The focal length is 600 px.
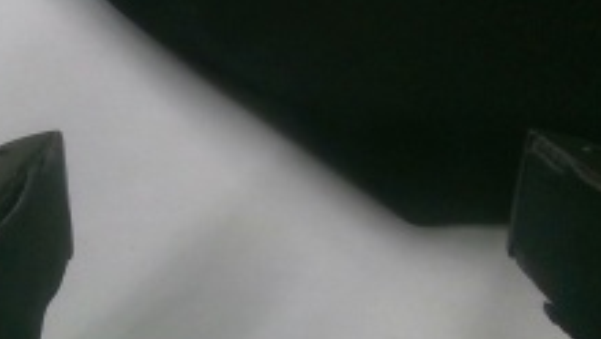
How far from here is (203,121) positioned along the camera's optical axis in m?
0.169

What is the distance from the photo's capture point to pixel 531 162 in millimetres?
94

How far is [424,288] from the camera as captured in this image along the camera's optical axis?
15.8 cm

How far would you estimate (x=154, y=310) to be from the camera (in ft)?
0.463

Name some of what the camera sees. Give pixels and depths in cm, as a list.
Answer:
- dark garment (476, 6): 19.5 cm

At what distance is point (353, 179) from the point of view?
169 mm

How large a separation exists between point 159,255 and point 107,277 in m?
0.014

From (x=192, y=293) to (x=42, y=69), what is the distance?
0.081 metres

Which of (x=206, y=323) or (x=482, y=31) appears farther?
(x=482, y=31)

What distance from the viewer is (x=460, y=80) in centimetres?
18.1

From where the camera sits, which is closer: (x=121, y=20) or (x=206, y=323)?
(x=206, y=323)

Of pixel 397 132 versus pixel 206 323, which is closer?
pixel 206 323

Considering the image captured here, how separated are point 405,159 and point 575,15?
8.4 cm

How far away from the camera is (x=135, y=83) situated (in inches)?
6.72

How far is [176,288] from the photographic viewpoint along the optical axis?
5.70 inches

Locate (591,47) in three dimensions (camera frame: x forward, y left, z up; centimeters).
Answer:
(19.7, -9.2, 3.9)

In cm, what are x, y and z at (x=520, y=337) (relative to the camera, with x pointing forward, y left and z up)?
(15.7, -5.4, -4.1)

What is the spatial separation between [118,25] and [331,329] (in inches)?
4.35
